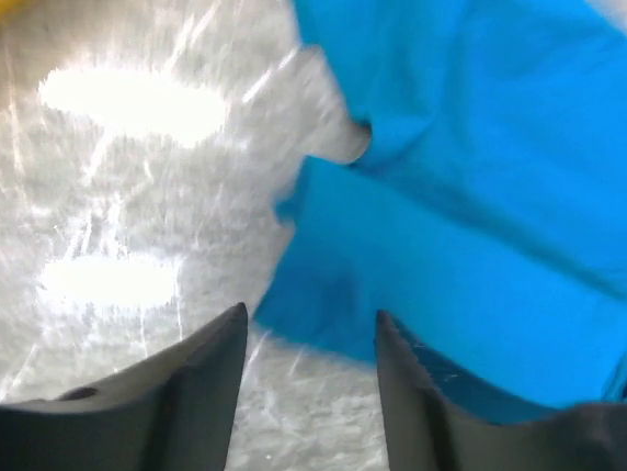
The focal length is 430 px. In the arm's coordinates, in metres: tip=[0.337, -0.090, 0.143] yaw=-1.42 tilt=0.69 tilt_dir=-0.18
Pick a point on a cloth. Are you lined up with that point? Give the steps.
Cloth: pixel (505, 214)
Spot straight below the gripper: (264, 244)
Offset right in the picture ≈ 0.161 m
Offset up in the picture ≈ 0.019 m
Picture right, in the arm's axes = (cos(yaw), sin(yaw)) = (cos(-1.42), sin(-1.42)) = (0.150, -0.989)
Picture up, in the arm's axes = (-sin(yaw), cos(yaw)) = (0.989, 0.150)
Move = offset right × picture right + offset up × picture up = 0.161 × (0.150, -0.989) + 0.019 × (0.989, 0.150) = (0.043, -0.156) m
Target = tip + move = (0.337, -0.090) + (0.043, -0.156) = (0.380, -0.246) m
Distance to move = √(0.043² + (-0.156)²) = 0.162 m
Lined up (within 0.02 m)? 0.162 ≥ 0.02, so no
